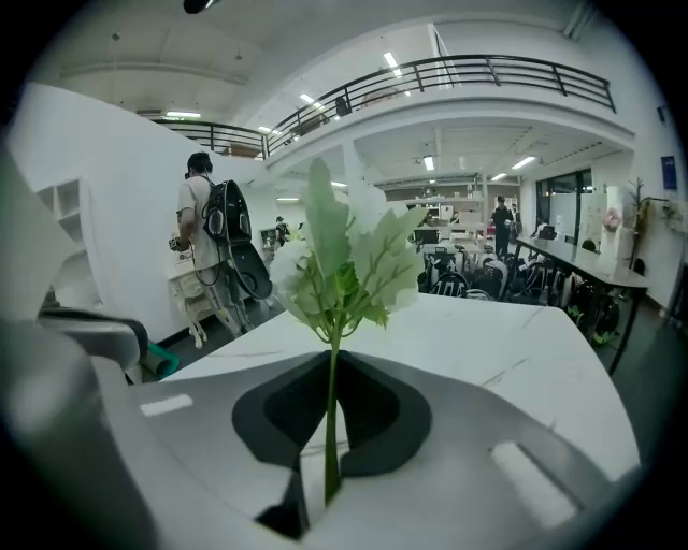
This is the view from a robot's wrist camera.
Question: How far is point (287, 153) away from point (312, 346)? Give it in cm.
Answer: Point (287, 153) and point (312, 346) are 399.7 cm apart.

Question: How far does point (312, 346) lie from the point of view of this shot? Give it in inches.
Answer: In camera coordinates, point (312, 346) has a depth of 11.5 in.

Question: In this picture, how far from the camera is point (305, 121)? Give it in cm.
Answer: The distance between the lens and point (305, 121) is 281.2 cm.

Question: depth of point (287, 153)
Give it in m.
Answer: In camera coordinates, point (287, 153) has a depth of 2.985 m.

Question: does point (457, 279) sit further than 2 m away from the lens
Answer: no

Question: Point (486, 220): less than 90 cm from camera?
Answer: no

